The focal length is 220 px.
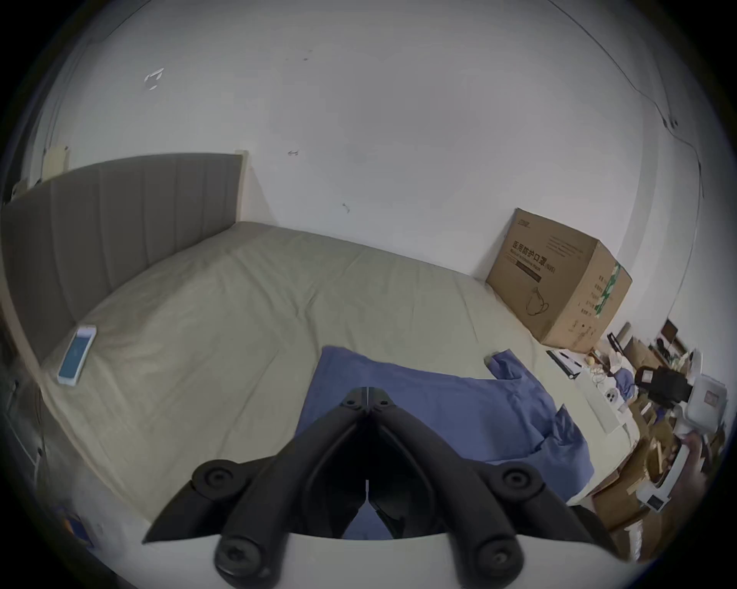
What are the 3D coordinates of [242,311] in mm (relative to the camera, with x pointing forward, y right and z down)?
(447, -290, 37)

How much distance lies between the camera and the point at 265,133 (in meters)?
0.83

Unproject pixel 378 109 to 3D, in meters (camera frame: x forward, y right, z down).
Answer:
(0.795, 0.045, -0.896)

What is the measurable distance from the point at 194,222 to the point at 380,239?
2.917 ft

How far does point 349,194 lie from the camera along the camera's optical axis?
3.329 ft

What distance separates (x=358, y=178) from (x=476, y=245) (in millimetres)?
751

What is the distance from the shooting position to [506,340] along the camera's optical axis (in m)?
0.65

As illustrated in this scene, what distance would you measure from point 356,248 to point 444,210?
512 millimetres

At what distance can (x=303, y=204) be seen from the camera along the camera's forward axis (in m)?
1.03

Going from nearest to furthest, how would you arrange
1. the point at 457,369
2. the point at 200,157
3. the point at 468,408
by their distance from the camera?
the point at 468,408 → the point at 457,369 → the point at 200,157

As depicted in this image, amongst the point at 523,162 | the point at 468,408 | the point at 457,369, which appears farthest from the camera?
the point at 523,162

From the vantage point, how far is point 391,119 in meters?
0.82

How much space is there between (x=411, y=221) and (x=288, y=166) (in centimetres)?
69.9

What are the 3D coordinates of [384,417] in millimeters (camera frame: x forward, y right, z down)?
(75, 6, 47)

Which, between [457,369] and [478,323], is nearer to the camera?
[457,369]

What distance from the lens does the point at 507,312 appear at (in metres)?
0.89

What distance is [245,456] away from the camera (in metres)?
0.21

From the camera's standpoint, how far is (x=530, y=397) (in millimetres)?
415

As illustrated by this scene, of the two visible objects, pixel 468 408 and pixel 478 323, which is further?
pixel 478 323

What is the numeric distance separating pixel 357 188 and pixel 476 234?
70.2 cm

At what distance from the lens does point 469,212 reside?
41.34 inches

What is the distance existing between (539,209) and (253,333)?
5.063ft

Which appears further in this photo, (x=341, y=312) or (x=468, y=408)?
(x=341, y=312)
